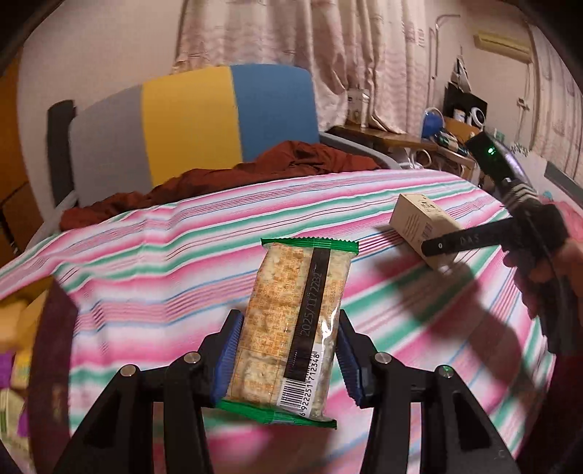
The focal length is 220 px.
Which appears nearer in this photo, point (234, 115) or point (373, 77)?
point (234, 115)

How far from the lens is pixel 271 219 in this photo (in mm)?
314

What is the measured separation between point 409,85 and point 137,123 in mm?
1603

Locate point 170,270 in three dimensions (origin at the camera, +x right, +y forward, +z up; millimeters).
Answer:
(-135, 236, -18)

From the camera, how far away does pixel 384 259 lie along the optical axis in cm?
25.0

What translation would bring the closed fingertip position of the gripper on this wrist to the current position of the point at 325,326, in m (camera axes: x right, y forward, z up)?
(0.019, -0.028, 0.001)

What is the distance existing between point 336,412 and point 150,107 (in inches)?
39.52

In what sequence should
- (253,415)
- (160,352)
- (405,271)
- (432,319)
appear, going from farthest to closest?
(405,271), (432,319), (160,352), (253,415)

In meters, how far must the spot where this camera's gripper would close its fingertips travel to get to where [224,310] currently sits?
0.085

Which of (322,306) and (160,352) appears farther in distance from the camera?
(160,352)

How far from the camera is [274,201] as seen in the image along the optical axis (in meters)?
0.357

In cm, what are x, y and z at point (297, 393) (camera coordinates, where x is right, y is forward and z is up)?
(0.5, 8.5, -6.1)

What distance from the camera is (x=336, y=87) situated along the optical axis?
98.1 cm

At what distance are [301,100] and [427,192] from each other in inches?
28.93

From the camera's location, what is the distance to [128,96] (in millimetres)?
551

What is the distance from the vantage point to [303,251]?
0.127m

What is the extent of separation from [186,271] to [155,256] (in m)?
0.063

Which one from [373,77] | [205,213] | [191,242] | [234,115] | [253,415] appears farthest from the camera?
[373,77]

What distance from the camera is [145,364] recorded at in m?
0.144

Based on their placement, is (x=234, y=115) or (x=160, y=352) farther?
(x=234, y=115)

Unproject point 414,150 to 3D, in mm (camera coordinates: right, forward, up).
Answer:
(697, 986, 570)

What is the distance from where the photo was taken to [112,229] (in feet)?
0.980

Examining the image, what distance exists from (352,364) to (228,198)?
13.69 inches

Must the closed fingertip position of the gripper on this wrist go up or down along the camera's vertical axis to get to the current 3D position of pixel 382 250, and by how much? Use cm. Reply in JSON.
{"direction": "up", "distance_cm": 4.0}

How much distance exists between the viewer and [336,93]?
39.78 inches

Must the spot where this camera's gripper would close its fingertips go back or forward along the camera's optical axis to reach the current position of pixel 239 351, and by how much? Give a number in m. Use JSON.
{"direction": "back", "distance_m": 0.032}

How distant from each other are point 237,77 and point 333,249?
0.951 meters
